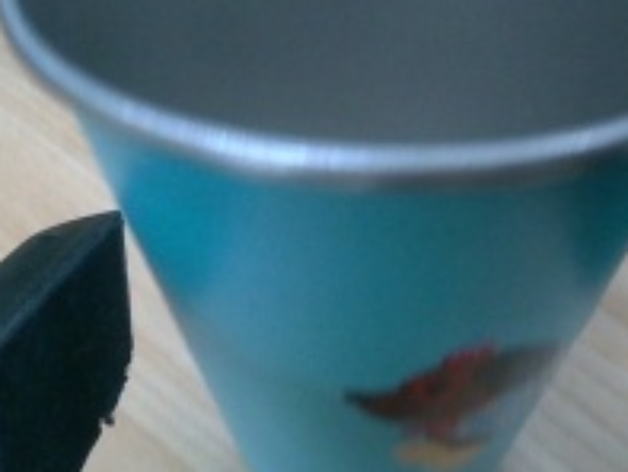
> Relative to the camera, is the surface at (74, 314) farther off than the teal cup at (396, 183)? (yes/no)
Yes
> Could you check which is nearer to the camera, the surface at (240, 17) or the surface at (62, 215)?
The surface at (240, 17)
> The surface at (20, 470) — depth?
Roughly 6.8 cm
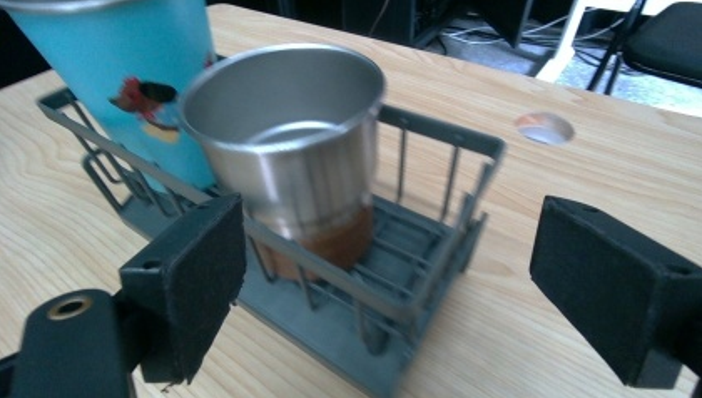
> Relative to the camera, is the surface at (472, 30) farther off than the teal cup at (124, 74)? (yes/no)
Yes
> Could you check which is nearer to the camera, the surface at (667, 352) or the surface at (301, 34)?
The surface at (667, 352)
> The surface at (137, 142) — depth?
Roughly 18.7 cm
